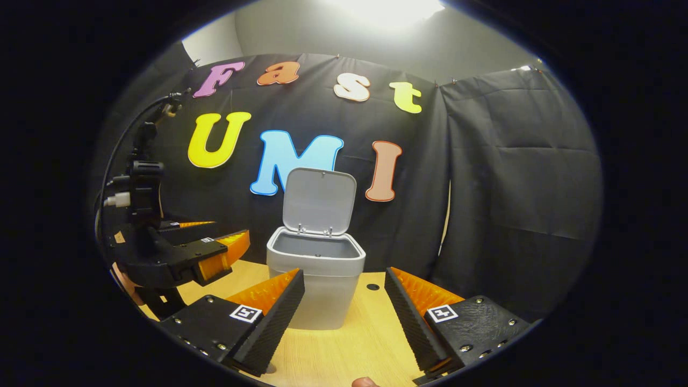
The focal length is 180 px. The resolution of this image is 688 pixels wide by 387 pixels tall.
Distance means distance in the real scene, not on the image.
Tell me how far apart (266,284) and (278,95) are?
0.813 m

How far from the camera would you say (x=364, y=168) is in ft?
2.307

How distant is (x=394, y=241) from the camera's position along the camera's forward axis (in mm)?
813

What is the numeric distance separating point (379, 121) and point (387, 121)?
4.4 cm

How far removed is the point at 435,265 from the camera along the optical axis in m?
0.763

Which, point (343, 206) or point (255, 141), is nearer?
point (343, 206)

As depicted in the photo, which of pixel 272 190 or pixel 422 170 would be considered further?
pixel 422 170

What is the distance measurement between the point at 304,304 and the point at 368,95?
0.953 m

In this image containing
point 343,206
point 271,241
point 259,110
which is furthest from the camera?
point 259,110

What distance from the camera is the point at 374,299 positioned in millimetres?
520

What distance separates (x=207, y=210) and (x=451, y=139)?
4.048ft

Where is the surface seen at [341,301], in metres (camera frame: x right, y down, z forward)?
(-0.012, 0.268, 0.328)

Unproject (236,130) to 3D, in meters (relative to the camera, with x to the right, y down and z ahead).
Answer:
(-0.461, -0.325, 0.553)

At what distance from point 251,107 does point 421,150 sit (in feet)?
2.748

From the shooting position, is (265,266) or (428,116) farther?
(428,116)

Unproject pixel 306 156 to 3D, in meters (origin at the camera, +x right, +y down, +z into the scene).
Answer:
(-0.153, -0.187, 0.630)

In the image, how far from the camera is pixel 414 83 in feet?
2.438

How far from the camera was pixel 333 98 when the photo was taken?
65.5cm

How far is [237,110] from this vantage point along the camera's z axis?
0.547 metres

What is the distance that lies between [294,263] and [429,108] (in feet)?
3.363

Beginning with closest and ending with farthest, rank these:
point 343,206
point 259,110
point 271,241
1. point 271,241
2. point 343,206
3. point 259,110

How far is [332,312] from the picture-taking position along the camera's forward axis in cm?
32.9

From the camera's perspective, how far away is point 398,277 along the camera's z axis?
12.4cm
